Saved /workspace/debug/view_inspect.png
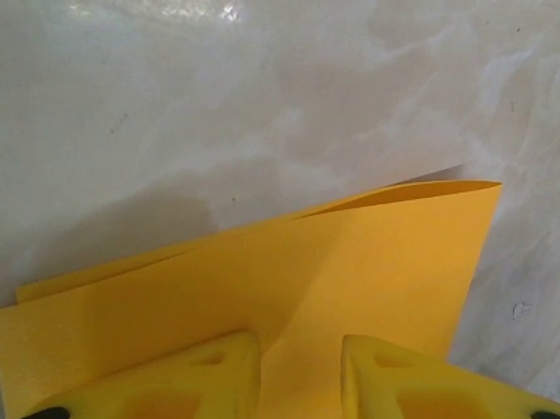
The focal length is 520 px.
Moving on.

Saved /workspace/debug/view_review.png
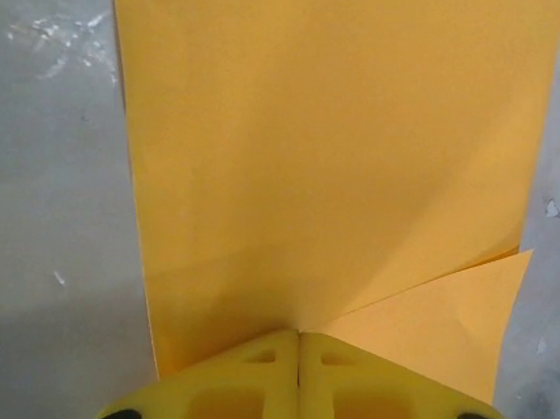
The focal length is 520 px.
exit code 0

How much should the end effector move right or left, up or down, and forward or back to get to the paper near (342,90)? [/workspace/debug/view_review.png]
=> 0.01 m to the right / 0.05 m up / 0.01 m forward.
